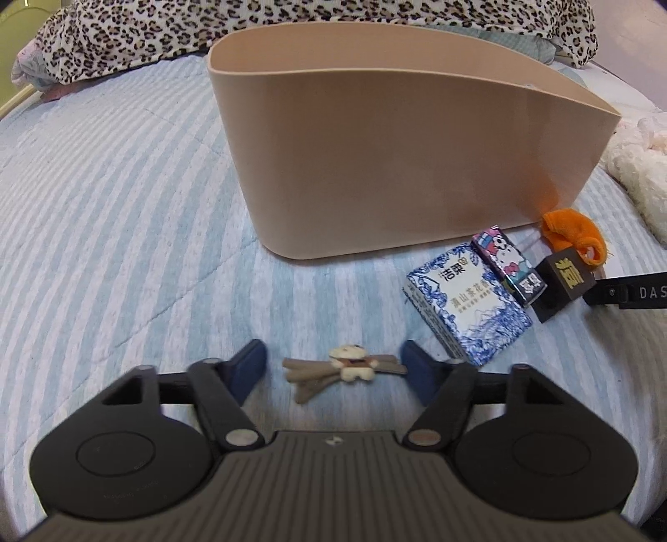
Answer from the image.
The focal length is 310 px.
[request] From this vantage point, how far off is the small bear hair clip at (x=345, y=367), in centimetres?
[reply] 14.1 centimetres.
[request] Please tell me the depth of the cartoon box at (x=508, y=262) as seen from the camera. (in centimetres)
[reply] 15.9 centimetres.
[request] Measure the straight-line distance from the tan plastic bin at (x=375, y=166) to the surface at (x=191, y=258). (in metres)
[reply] 0.125 metres.
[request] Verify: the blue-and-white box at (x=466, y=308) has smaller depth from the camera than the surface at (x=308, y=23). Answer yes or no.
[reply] Yes.
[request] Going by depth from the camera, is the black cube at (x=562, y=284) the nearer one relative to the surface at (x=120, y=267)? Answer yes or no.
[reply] Yes.
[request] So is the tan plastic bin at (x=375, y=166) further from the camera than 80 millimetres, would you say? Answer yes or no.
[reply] Yes.
